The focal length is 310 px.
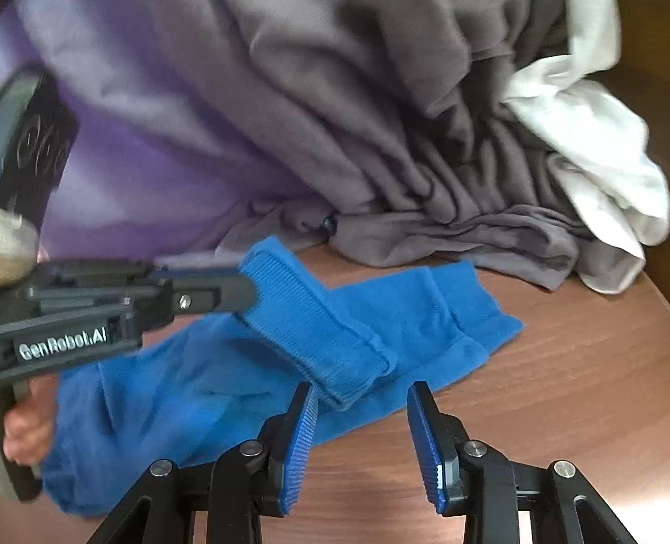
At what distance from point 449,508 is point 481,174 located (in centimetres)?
22.1

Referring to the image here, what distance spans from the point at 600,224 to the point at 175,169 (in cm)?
40.4

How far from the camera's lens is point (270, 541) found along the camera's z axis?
0.133 m

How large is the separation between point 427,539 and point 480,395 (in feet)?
0.323

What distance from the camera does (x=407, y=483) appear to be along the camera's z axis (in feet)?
0.473

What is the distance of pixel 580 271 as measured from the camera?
19.1 centimetres

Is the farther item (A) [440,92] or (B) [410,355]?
(B) [410,355]

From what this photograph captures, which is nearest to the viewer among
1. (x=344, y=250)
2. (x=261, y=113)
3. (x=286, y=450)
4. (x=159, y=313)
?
(x=286, y=450)

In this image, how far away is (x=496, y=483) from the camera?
0.054 meters

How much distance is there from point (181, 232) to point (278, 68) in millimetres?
268

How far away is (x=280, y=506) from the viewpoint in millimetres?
60

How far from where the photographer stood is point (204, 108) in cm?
20.2

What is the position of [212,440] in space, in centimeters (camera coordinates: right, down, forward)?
(-8.6, 11.1, 17.4)

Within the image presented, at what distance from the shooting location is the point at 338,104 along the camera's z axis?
17.5 cm

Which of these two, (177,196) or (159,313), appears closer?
(159,313)

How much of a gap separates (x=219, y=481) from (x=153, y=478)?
21 mm

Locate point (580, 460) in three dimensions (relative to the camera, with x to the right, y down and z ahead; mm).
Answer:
(143, 107, 111)

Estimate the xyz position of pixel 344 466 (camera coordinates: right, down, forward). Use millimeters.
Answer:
(4, 120, 164)

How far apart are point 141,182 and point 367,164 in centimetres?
27.3

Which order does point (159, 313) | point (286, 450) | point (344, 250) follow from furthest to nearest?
point (344, 250)
point (159, 313)
point (286, 450)

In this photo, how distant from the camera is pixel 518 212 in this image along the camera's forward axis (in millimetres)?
205

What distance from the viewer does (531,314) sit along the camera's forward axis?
202 mm

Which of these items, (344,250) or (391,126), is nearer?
(391,126)
